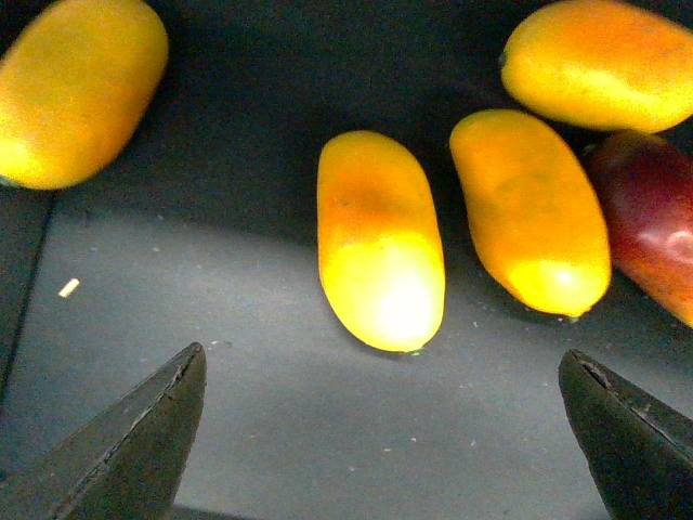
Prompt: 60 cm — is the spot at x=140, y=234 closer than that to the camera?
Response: yep

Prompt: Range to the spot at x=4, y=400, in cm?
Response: approx. 23.1 cm

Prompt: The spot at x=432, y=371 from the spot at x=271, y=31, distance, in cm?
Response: approx. 22.4 cm

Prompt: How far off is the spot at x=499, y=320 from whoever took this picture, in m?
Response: approx. 0.247 m

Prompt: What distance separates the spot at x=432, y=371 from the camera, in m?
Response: approx. 0.243 m

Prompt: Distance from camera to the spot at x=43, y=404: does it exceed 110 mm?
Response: yep

